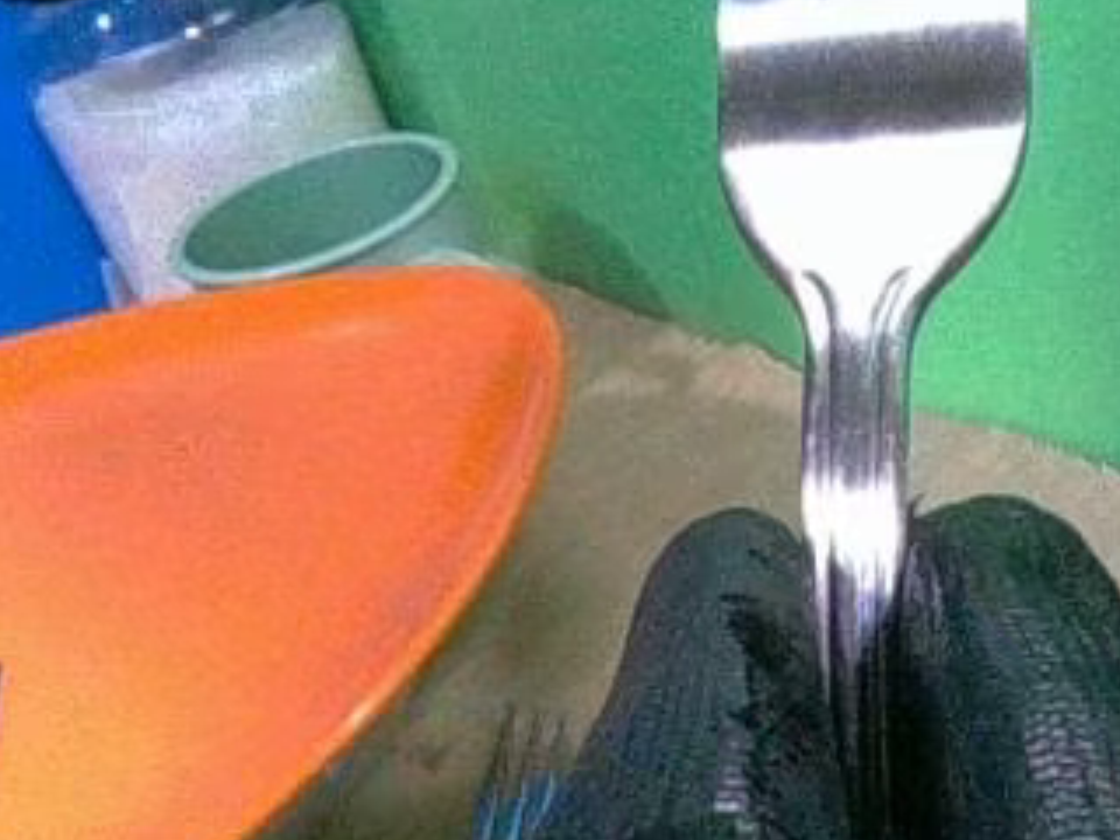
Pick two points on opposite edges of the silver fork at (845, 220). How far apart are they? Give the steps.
True size ≈ 2.0 cm
Endpoints: (738, 223), (990, 217)
Size in pixels = √((990 − 738)² + (223 − 217)²) = 252 px
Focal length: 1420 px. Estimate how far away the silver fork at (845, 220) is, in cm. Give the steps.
Depth = focal length × true size / size in pixels = 1420 × 2.0 / 252 = 11.3 cm
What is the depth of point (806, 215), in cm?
11.3
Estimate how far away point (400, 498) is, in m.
0.265
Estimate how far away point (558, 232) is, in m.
0.450
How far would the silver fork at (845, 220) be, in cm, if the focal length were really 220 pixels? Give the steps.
Depth = focal length × true size / size in pixels = 220 × 2.0 / 252 = 1.7 cm
